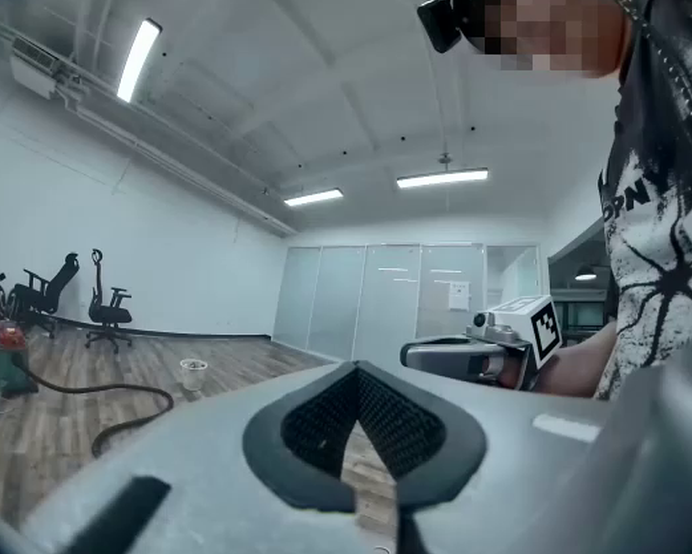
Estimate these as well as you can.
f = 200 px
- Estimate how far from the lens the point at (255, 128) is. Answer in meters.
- 2.84 m
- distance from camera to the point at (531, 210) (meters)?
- 2.58 m
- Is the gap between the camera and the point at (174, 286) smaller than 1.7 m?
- No
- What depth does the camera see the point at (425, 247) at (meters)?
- 3.42 m
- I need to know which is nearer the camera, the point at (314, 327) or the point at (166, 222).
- The point at (166, 222)
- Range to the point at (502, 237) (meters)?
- 2.81 m
